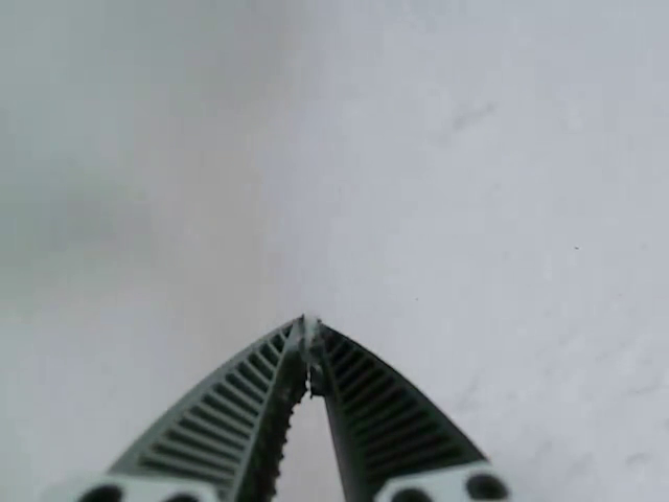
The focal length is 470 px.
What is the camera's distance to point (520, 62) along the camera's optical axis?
188 millimetres

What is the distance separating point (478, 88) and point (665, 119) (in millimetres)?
80

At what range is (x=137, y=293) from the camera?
20.6 cm

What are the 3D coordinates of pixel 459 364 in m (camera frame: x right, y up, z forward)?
(0.057, -0.051, 0.215)

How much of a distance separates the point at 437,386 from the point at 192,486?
0.158 metres

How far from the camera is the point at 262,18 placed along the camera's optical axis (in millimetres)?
185

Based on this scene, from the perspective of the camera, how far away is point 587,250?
0.206m

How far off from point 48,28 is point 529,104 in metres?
0.193

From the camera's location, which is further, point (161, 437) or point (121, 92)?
point (121, 92)

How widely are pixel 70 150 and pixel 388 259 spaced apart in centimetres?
13.9

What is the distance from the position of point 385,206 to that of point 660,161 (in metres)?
0.117

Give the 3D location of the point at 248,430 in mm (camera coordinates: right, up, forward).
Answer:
(-16, -34, 90)

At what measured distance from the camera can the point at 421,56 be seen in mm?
188

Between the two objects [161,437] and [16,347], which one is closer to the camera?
[161,437]

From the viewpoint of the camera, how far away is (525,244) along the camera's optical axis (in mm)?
205

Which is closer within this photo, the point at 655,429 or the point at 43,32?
the point at 43,32

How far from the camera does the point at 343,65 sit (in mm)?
188

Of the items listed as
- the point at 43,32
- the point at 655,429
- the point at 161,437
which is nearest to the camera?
the point at 161,437

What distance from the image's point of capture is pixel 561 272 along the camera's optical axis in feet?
0.680

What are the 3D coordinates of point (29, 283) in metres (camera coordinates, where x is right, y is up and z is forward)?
(-0.131, -0.014, 0.204)

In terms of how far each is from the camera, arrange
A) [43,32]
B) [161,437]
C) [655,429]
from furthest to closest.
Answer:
[655,429], [43,32], [161,437]

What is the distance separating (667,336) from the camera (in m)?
0.213

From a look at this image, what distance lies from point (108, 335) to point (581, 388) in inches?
8.47
